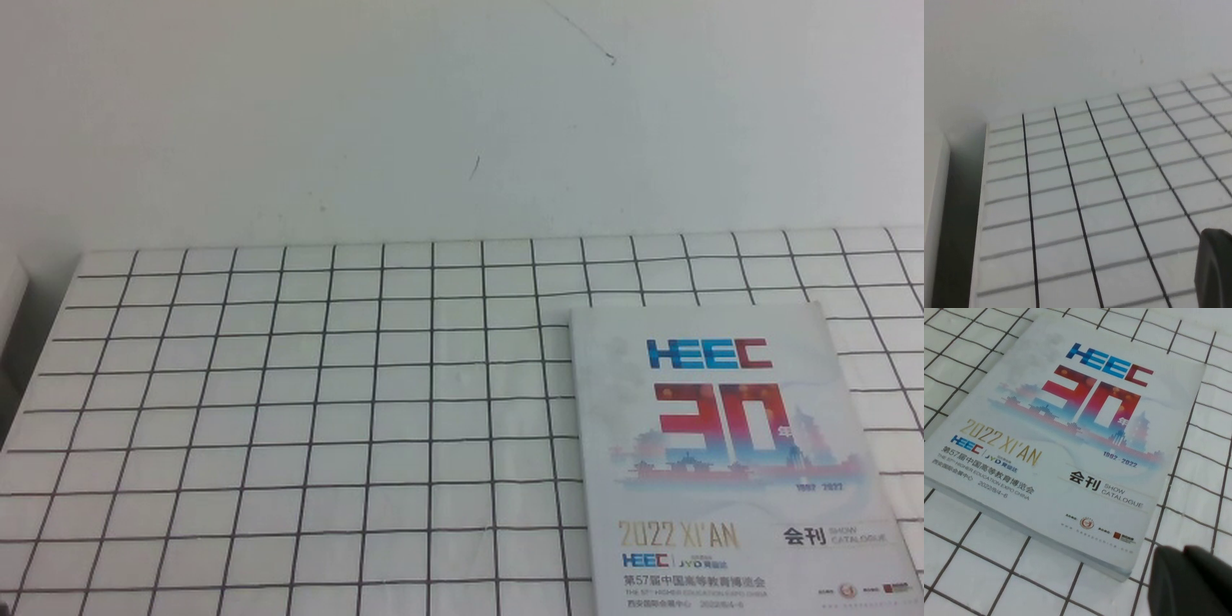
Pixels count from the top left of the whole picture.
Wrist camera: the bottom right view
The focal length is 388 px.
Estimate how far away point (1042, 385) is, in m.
0.434
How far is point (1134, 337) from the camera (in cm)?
52.6
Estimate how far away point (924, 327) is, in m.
0.502
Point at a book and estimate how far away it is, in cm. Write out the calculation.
Pixel: (1058, 436)
Edges: (980, 382), (1166, 475)
Apparent size = sqrt((1166 - 980)^2 + (475 - 382)^2) = 208 px
Physical size: about 21.8 cm
Depth = focal length * physical size / apparent size = 388 * 21.8 / 208 = 40.7 cm
